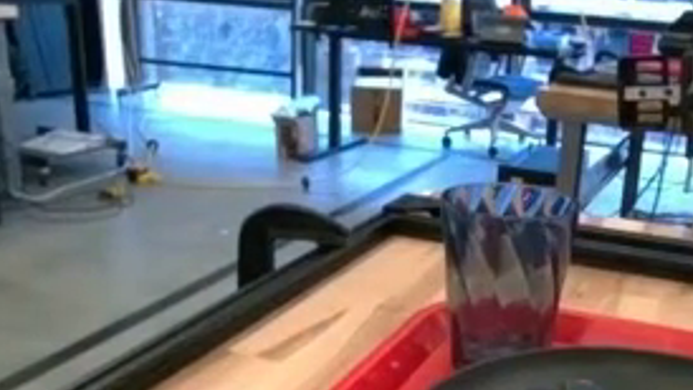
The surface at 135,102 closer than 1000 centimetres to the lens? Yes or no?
Yes
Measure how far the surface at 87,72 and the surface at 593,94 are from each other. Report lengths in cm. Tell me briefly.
Roughly 286 centimetres in a straight line.
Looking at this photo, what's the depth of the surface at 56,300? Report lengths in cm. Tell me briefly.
The surface at 56,300 sits about 259 centimetres away.
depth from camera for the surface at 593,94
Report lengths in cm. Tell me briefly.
The surface at 593,94 sits about 180 centimetres away.
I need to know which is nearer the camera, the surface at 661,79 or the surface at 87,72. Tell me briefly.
The closer one is the surface at 661,79.
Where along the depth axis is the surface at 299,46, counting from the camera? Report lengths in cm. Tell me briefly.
Maybe 454 centimetres.
